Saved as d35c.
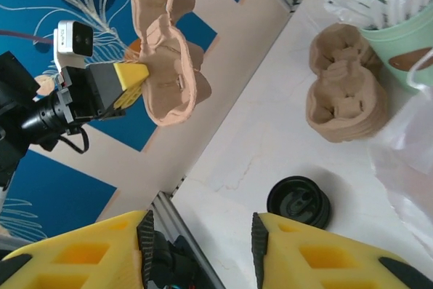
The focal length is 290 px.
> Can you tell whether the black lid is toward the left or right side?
Right
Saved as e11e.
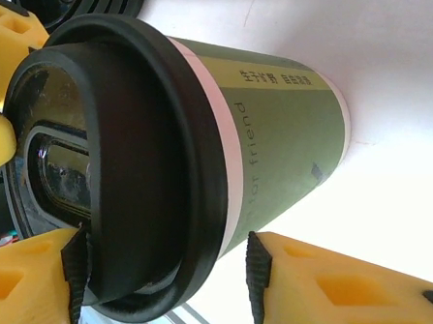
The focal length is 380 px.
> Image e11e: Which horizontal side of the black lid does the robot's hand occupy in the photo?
Right
